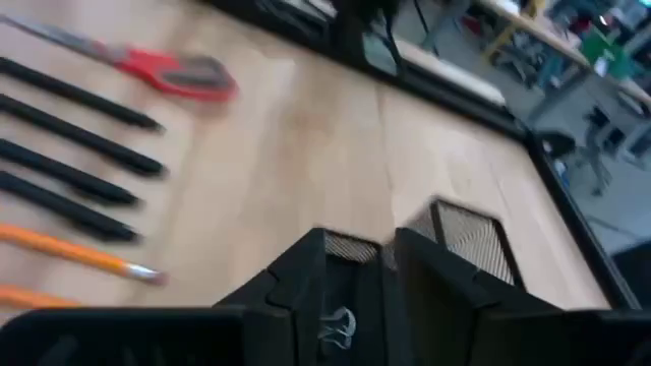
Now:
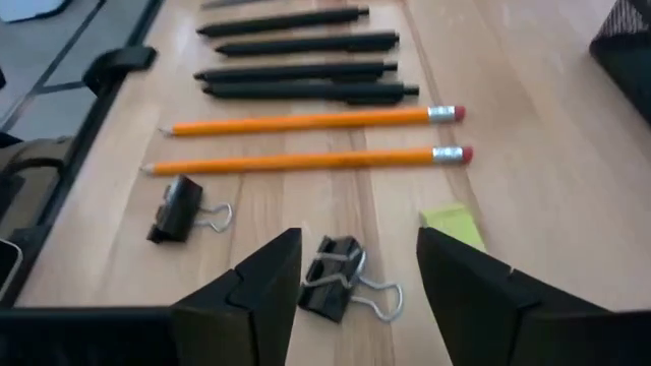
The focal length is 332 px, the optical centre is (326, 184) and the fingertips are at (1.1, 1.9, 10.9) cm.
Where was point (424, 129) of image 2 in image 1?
[120, 282]
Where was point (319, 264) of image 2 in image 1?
out of view
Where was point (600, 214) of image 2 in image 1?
out of view
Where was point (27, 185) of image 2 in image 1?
out of view
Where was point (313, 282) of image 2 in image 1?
out of view
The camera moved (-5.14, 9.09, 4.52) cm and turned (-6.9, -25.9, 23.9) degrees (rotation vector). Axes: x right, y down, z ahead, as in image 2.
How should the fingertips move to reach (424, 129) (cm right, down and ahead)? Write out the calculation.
Same point in image 1: (120, 282)
Lens distortion: small
Corrected for the turn = (120, 282) rotated by (6.9, 25.9, -23.9) degrees = (330, 266)
Disparity in y = 266 − 129 = 137 px
Pixels from centre = 266 − 184 = 82 px
Depth = (focal length × move down − pixels from centre × move ahead) ÷ disparity = (332 × 9.09 − 82 × 4.52) ÷ 137 = (3017.88 − 370.64) ÷ 137 = 2647.24 ÷ 137 = 19.3 cm
Right of the camera = (x − centre x) × depth ÷ focal length = (424 − 326) × 19.3 ÷ 332 = 5.7 cm
Down from the camera = (y − centre y) × depth ÷ focal length = (129 − 184) × 19.3 ÷ 332 = -3.2 cm
From the fingertips = (right, down, depth) − fingertips = (5.7, -3.2, 19.3) − (1.1, 1.9, 10.9) = (4.6, -5.1, 8.4) cm
Is that point where the fingertips would close? no
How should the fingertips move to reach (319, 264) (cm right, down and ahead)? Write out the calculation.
Same point in image 1: out of view, so can't triangulate
Estimated depth ≈ 14.1 cm
Right of the camera = (x − centre x) × depth ÷ focal length = (319 − 326) × 14.1 ÷ 332 = -0.3 cm
Down from the camera = (y − centre y) × depth ÷ focal length = (264 − 184) × 14.1 ÷ 332 = 3.4 cm
From the fingertips = (right, down, depth) − fingertips = (-0.3, 3.4, 14.1) − (1.1, 1.9, 10.9) = (-1.4, 1.5, 3.2) cm
Is that point where the fingertips would close? no
